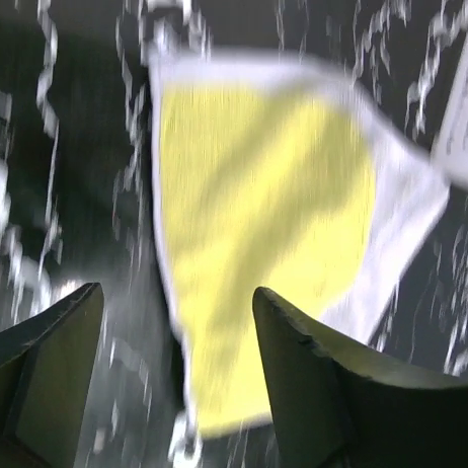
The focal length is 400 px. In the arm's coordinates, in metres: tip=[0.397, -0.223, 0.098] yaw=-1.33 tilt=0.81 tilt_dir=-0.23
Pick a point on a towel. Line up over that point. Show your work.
Towel: at (290, 191)
Where the gripper would land: (114, 257)
Gap right in the picture ≈ 0.110 m
Gap up in the picture ≈ 0.037 m
Picture right, in the arm's axes = (cos(yaw), sin(yaw)) = (cos(-1.33), sin(-1.33)) = (0.238, -0.971)
Picture up, in the arm's axes = (-sin(yaw), cos(yaw)) = (0.971, 0.238)
Move = gap right × picture right + gap up × picture up = 0.110 × (0.238, -0.971) + 0.037 × (0.971, 0.238) = (0.062, -0.098) m
Goal = tip + move = (0.397, -0.223) + (0.062, -0.098) = (0.459, -0.321) m
Distance to move = √(0.062² + (-0.098)²) = 0.116 m
Lined up before the move (within 0.02 m)? 0.116 ≥ 0.02, so no
